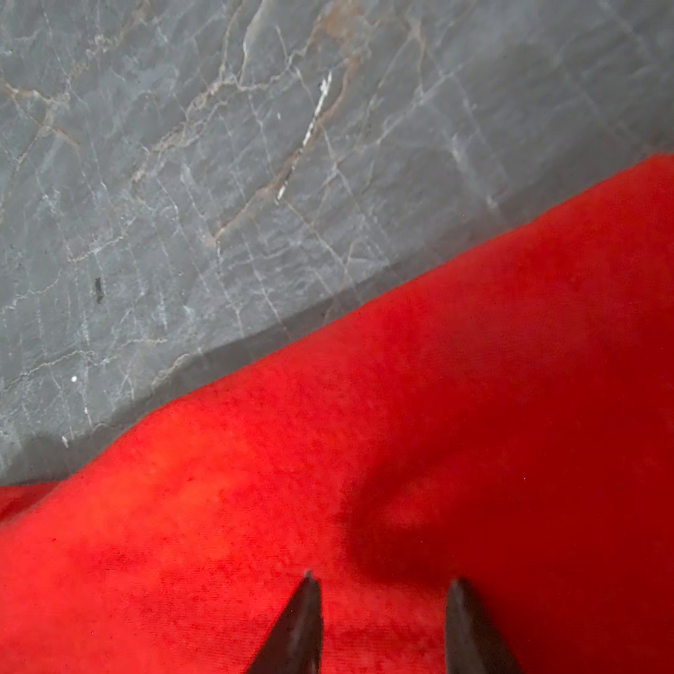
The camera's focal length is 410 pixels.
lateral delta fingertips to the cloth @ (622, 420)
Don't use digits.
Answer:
forty-five millimetres right
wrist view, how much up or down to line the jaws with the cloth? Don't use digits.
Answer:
forty-four millimetres up
